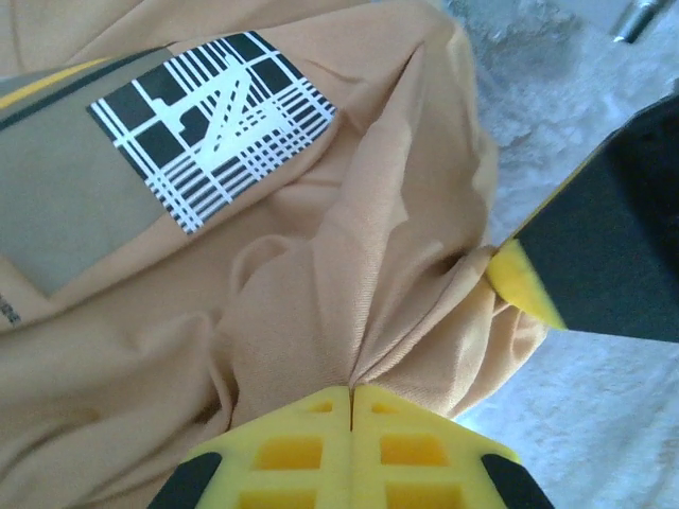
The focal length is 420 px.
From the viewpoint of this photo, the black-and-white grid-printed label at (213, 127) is 15 centimetres away.
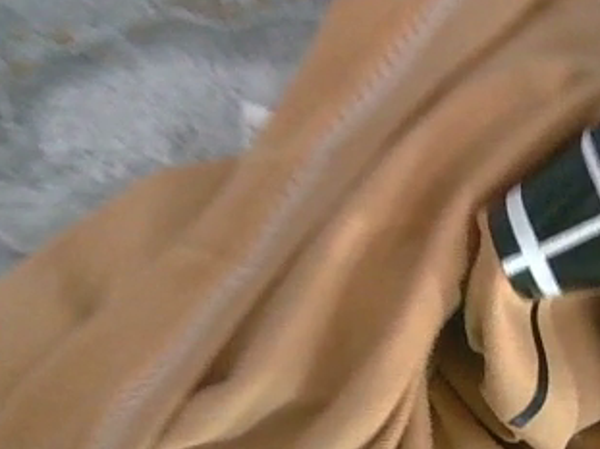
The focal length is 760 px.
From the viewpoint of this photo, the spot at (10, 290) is 18 centimetres away.
